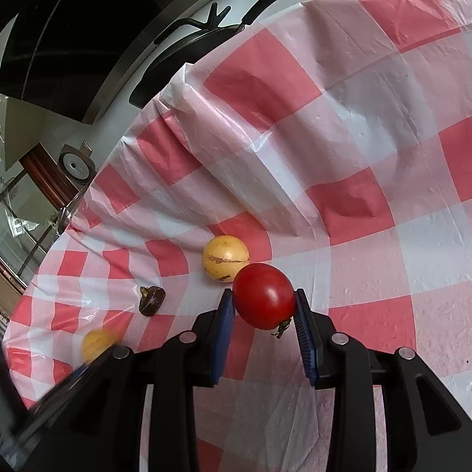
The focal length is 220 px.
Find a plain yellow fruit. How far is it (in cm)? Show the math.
Location: (225, 257)
Edge pixels: (208, 275), (240, 240)
Span in the image = sqrt((240 - 208)^2 + (275 - 240)^2) = 47 px
Actual span ≈ 4.2 cm
Depth = focal length * actual span / span in the image = 220 * 4.2 / 47 = 19.7 cm
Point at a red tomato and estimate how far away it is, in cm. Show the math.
Location: (264, 296)
Edge pixels: (250, 325), (277, 269)
Span in the image = sqrt((277 - 250)^2 + (325 - 269)^2) = 62 px
Actual span ≈ 3.3 cm
Depth = focal length * actual span / span in the image = 220 * 3.3 / 62 = 11.7 cm
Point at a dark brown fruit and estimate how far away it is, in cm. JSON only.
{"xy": [150, 300], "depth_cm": 24.1}
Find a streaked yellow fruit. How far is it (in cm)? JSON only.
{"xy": [97, 345], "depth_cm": 22.5}
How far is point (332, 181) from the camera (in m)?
0.148
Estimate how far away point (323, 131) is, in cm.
12.2
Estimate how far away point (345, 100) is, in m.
0.106
